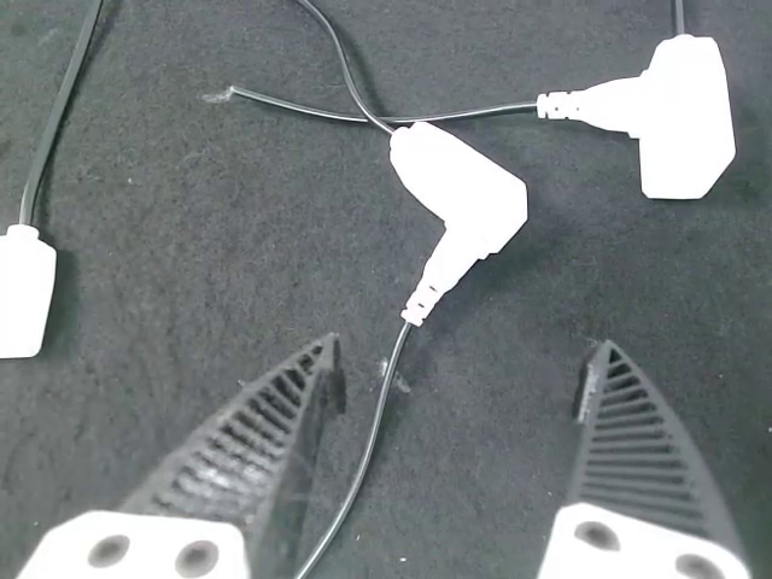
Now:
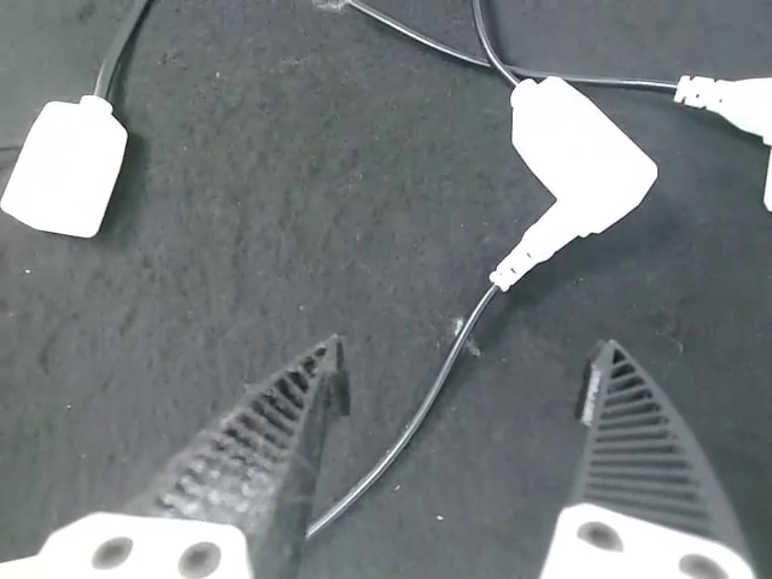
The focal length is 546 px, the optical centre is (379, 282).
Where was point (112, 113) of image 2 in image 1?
[39, 237]
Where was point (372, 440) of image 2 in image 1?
[325, 496]
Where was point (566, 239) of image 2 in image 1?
[468, 264]
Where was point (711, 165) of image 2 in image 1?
[587, 168]
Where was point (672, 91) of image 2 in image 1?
[534, 109]
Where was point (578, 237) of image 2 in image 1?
[478, 260]
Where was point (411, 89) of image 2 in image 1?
[306, 157]
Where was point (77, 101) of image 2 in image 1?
[4, 233]
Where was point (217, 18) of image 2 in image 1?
[122, 130]
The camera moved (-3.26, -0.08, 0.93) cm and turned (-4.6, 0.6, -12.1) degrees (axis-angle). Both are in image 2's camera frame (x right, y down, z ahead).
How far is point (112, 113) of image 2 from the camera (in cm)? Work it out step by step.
In image 1: (39, 237)
Lens distortion: small
With the camera's turn undone = (39, 237) rotated by (4.6, -0.6, 12.1) degrees = (48, 120)
Parallax in x = 48 - 112 = -64 px
Pixels from centre = 48 - 379 = -331 px
Depth = (focal length · move right - pixels from centre · move ahead) / parallax = (546 · (-3.26) - (-331) · 0.93) / (-64) = (-1779.96 - (-307.83)) / (-64) = -1472.13 / (-64) = 23.0 cm
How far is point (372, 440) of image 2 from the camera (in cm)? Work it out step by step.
In image 1: (325, 496)
Lens distortion: small
With the camera's turn undone = (325, 496) rotated by (4.6, -0.6, 12.1) degrees = (283, 431)
Parallax in x = 283 - 372 = -89 px
Pixels from centre = 283 - 379 = -96 px
Depth = (focal length · move right - pixels from centre · move ahead) / parallax = (546 · (-3.26) - (-96) · 0.93) / (-89) = (-1779.96 - (-89.28)) / (-89) = -1690.68 / (-89) = 19.0 cm
